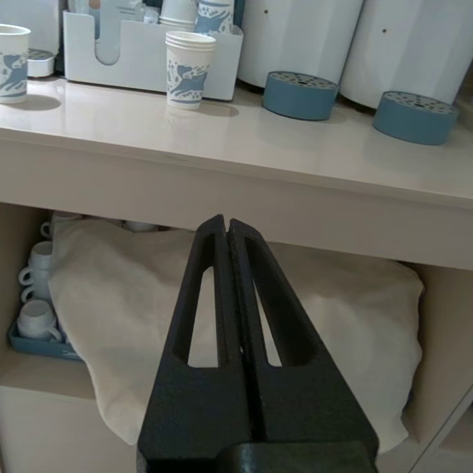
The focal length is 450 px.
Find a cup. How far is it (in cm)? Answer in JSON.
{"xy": [189, 45], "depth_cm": 62.9}
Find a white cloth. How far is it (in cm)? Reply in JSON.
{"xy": [116, 267], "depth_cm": 83.2}
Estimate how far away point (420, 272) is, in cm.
88.1
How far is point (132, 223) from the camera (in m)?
0.882
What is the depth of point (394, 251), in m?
0.586
